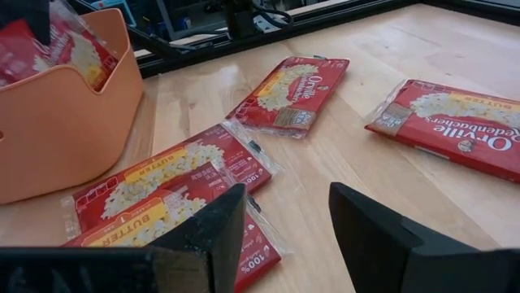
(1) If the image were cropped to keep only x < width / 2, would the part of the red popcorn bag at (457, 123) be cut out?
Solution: yes
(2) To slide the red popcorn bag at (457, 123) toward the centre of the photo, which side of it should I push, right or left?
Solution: right
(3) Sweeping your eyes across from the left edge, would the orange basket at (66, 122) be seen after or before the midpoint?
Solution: before
